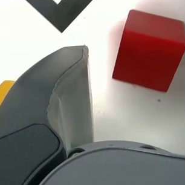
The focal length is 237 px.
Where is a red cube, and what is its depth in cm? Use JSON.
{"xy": [149, 49], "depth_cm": 15.1}
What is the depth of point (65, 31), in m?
0.207
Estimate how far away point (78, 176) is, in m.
0.056
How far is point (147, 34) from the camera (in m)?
0.148
